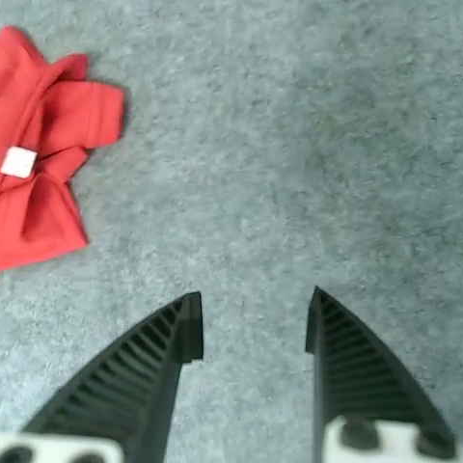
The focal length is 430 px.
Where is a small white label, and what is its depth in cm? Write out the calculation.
Pixel: (19, 159)
Endpoints: (5, 158), (31, 167)
Apparent span = √((31 - 5)² + (167 - 158)²) = 28 px
True span ≈ 1.5 cm
Depth = focal length · true span / apparent span = 430 · 1.5 / 28 = 23.0 cm
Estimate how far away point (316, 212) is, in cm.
25.8
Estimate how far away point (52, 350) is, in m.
0.275
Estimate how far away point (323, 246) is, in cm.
25.7
